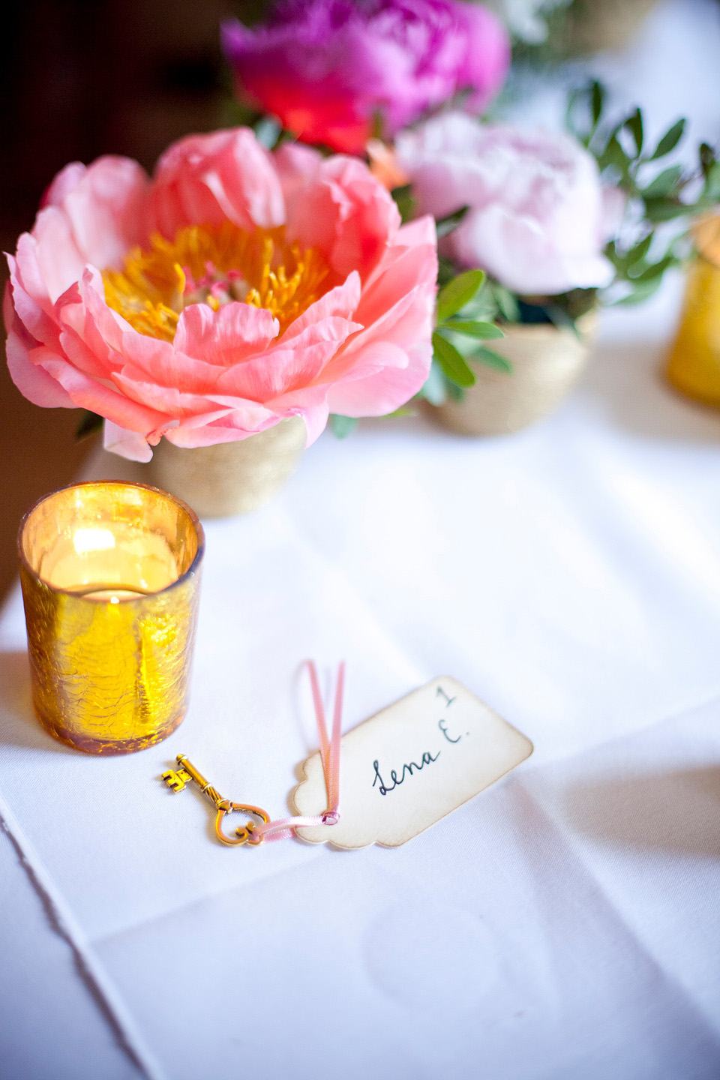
How far from the camera would you say the amber mercury glass votive located at <111, 611> is? No need to be exact. Reply in plain English. -> The amber mercury glass votive located at <111, 611> appears at a camera distance of 30 cm.
Let's figure out how wide the amber mercury glass votive located at <111, 611> is. No need to be exact. Reply in plain English. -> The width across the amber mercury glass votive located at <111, 611> works out to 5 cm.
How much jaw opening does the cream paper place card located at <410, 767> require? No need to be exact. Reply in plain English. -> A grasp on the cream paper place card located at <410, 767> requires a jaw opening of about 4 cm.
What is the depth value of the cream paper place card located at <410, 767>? No need to be exact. Reply in plain English. -> The z-distance from the camera to the cream paper place card located at <410, 767> is 35 cm.
What would a ruler say the amber mercury glass votive located at <111, 611> is, lengthwise? No need to be exact. Reply in plain English. -> At its longest, the amber mercury glass votive located at <111, 611> measures roughly 8 cm.
